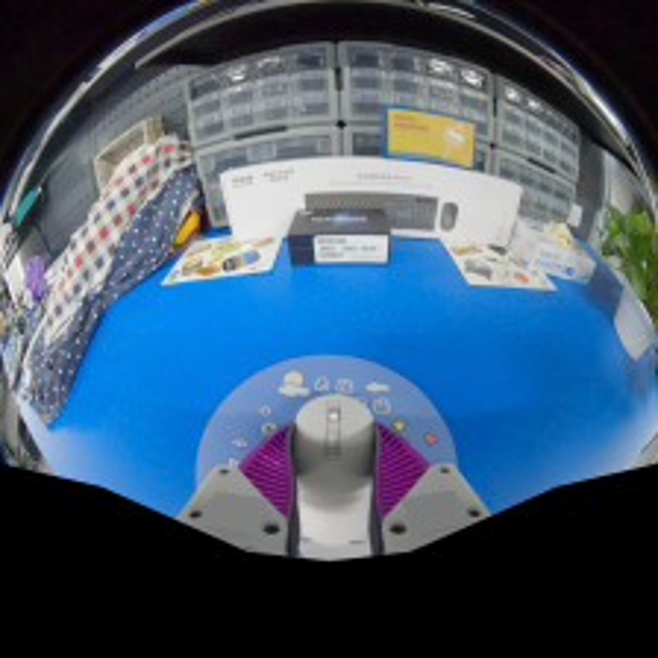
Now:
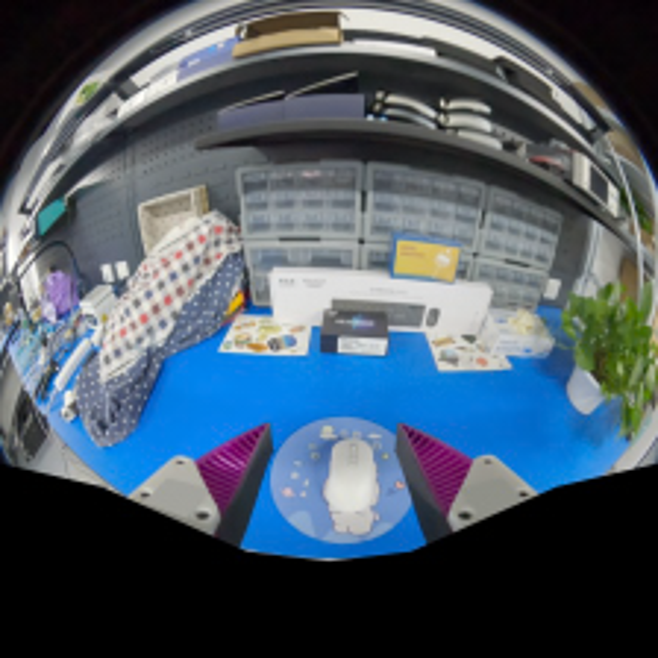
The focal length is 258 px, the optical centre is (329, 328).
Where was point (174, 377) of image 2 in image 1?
[111, 326]
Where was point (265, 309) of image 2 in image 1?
[225, 230]
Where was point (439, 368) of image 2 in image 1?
[468, 282]
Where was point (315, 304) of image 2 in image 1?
[284, 204]
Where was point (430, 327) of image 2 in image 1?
[446, 231]
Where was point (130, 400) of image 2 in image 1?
[61, 362]
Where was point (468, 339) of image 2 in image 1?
[497, 250]
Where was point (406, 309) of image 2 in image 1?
[412, 204]
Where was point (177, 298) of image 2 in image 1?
[114, 228]
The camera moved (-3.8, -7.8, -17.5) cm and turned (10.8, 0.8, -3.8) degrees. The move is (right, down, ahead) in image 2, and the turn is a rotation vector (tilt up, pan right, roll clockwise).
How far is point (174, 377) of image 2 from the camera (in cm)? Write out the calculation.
In image 1: (111, 326)
Lens distortion: too large to triangulate
Estimated depth ≈ 48.2 cm
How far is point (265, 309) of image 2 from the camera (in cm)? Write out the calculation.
In image 1: (225, 230)
Lens distortion: too large to triangulate
Estimated depth ≈ 69.6 cm
